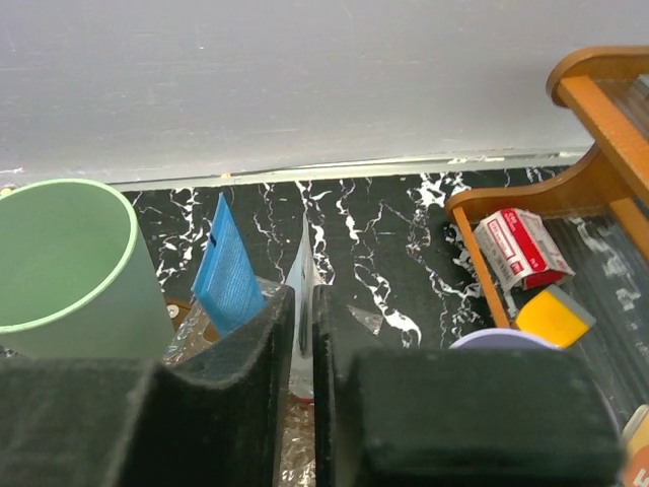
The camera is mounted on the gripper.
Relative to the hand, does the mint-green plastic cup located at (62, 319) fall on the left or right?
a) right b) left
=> b) left
